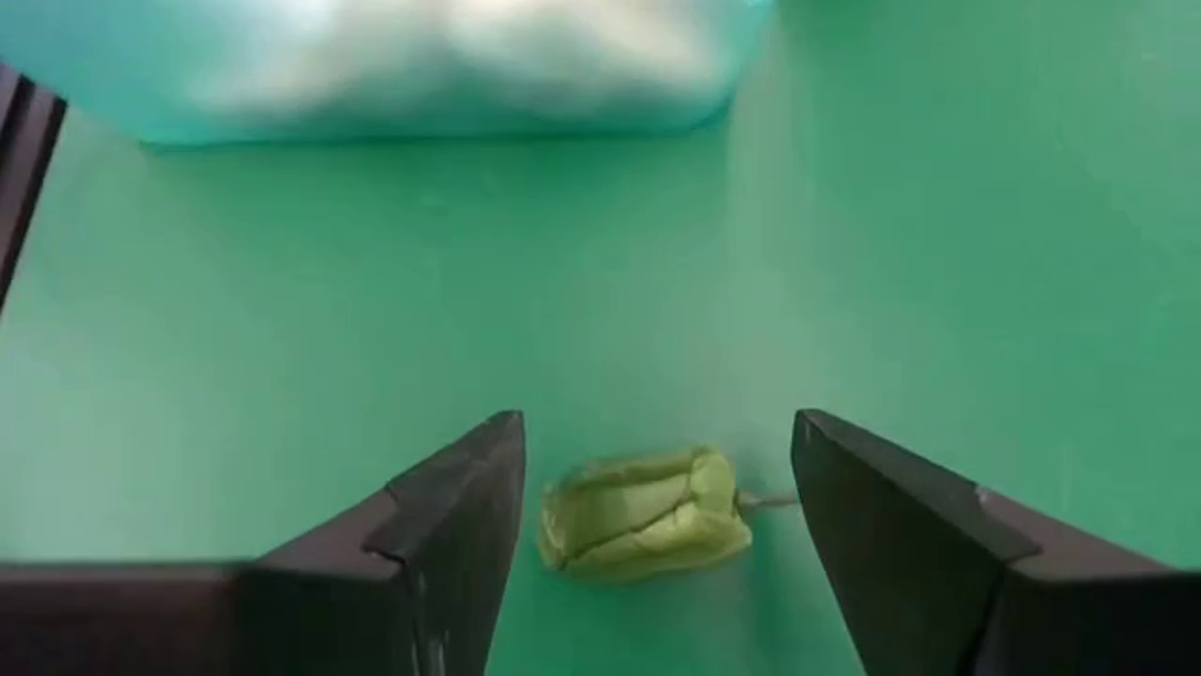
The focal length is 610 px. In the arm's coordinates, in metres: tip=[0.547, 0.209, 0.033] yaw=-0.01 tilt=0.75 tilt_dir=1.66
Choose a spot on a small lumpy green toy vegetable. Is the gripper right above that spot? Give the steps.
Small lumpy green toy vegetable: at (644, 511)
Where the gripper would land: (657, 456)
Offset right in the picture ≈ -0.003 m
Offset up in the picture ≈ -0.011 m
Picture right, in the arm's axes = (cos(yaw), sin(yaw)) = (cos(-0.01), sin(-0.01)) = (1.000, -0.010)
Picture up, in the arm's axes = (-sin(yaw), cos(yaw)) = (0.010, 1.000)
Move = offset right · picture right + offset up · picture up = -0.003 · (1.000, -0.010) + (-0.011) · (0.010, 1.000) = (-0.003, -0.011) m
Target = tip + move = (0.547, 0.209) + (-0.003, -0.011) = (0.544, 0.198) m
Length of the move = √((-0.003)² + (-0.011)²) = 0.011 m
Lined up (within 0.02 m)? 0.011 < 0.02, so yes
